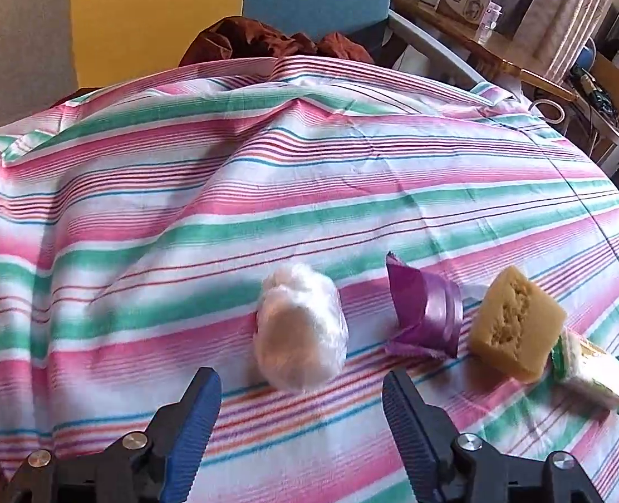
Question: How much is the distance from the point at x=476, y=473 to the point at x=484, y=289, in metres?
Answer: 0.202

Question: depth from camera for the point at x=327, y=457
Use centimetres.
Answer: 14.3

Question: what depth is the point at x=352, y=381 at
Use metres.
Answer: 0.169

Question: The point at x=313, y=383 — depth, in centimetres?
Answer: 14.3

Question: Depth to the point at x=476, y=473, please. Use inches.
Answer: 2.0

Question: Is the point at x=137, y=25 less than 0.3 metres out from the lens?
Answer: No.

